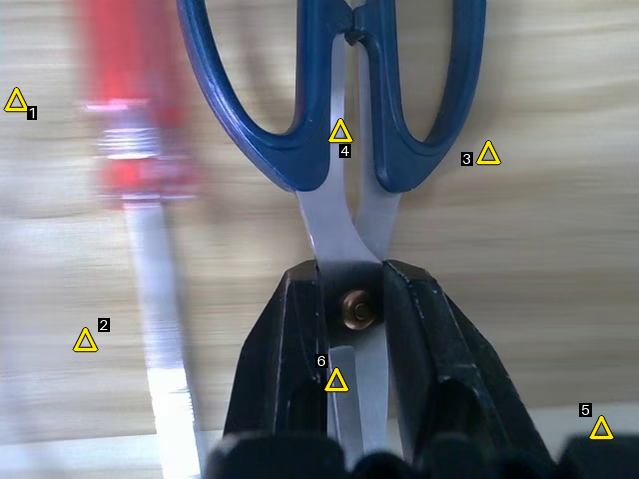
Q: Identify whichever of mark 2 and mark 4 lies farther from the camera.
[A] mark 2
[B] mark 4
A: [A] mark 2
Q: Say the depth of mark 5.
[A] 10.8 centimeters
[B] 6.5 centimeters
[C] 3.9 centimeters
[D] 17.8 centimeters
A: [A] 10.8 centimeters
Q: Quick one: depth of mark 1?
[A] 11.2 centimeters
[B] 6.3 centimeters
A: [A] 11.2 centimeters
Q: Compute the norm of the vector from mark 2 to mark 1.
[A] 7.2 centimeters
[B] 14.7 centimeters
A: [A] 7.2 centimeters
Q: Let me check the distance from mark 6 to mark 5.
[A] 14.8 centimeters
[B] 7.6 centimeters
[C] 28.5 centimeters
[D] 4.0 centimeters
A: [B] 7.6 centimeters
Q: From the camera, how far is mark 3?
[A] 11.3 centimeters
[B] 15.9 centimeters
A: [A] 11.3 centimeters
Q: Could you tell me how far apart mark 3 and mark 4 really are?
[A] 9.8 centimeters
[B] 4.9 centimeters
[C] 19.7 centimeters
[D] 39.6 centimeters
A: [B] 4.9 centimeters
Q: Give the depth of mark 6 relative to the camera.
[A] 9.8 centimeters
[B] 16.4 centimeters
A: [A] 9.8 centimeters
